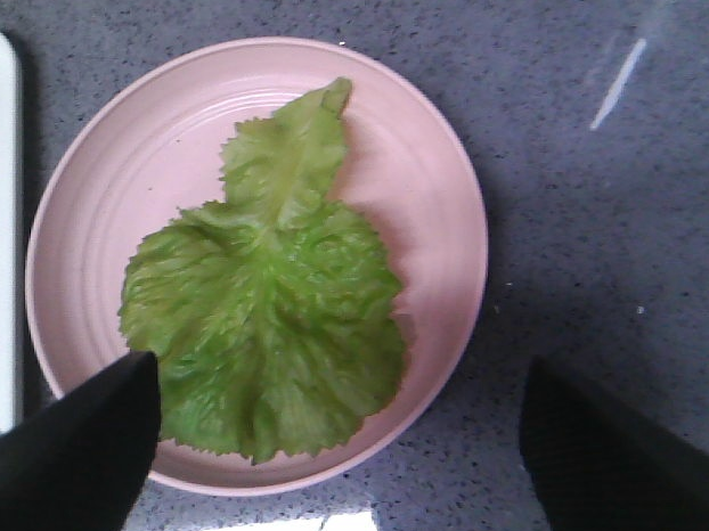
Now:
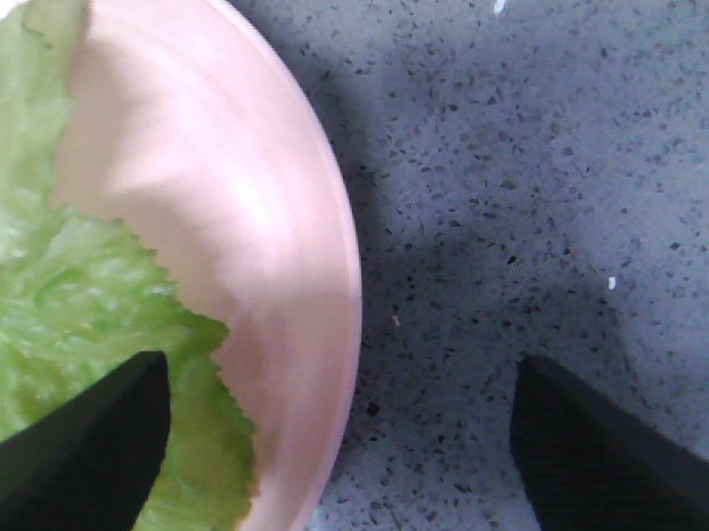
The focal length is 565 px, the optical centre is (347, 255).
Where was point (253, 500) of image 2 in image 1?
[397, 391]
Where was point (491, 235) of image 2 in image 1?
[567, 267]
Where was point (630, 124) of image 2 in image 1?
[667, 214]
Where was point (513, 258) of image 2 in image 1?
[578, 283]
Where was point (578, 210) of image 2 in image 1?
[625, 261]
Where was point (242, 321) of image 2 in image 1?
[405, 288]
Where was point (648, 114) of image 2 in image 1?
[679, 209]
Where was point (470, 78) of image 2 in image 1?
[566, 169]
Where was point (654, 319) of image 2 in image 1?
[665, 337]
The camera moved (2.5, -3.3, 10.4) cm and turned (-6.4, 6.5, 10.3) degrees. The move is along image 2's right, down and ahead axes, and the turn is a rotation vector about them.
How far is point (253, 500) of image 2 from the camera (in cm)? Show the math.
Match in image 1: (397, 391)
Lens distortion: small
Without the rotation = (397, 391) rotated by (6.4, -6.5, -10.3) degrees = (350, 320)
Disparity in y = 320 − 500 = -180 px
Pixels from centre = 320 − 255 = 65 px
Depth = (focal length × move down − pixels from centre × move ahead) / disparity = (565 × (-3.3) − 65 × 10.4) / (-180) = (-1864.5 − 676) / (-180) = -2540.5 / (-180) = 14.1 cm
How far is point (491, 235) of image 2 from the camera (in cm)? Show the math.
Match in image 1: (567, 267)
Lens distortion: small
Without the rotation = (567, 267) rotated by (6.4, -6.5, -10.3) degrees = (491, 172)
Disparity in y = 172 − 235 = -63 px
Pixels from centre = 172 − 255 = -83 px
Depth = (focal length × move down − pixels from centre × move ahead) / disparity = (565 × (-3.3) − (-83) × 10.4) / (-63) = (-1864.5 − (-863.2)) / (-63) = -1001.3 / (-63) = 15.9 cm
